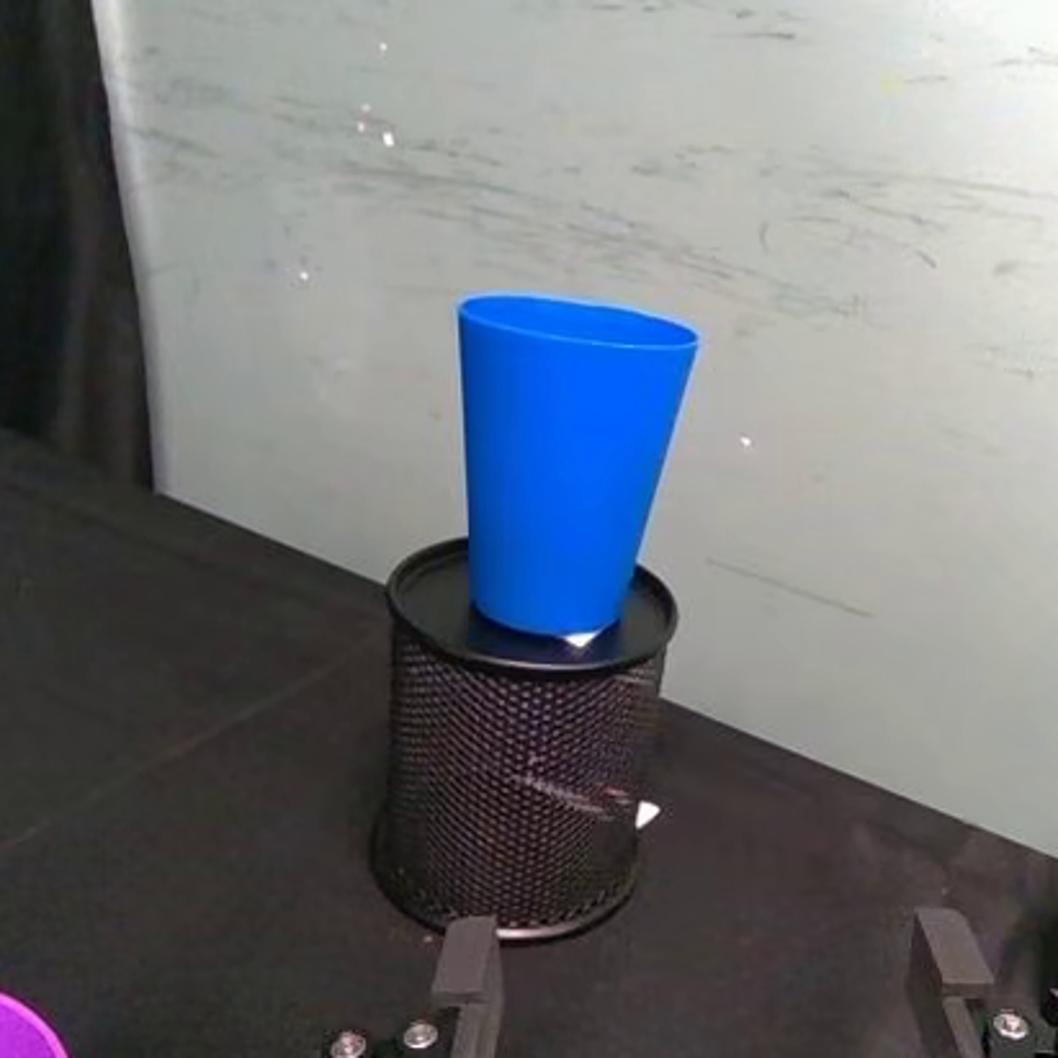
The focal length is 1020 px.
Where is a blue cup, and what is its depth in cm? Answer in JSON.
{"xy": [572, 387], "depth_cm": 23.8}
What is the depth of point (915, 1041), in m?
0.29
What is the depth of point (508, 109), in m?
0.67
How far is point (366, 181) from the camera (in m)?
0.75
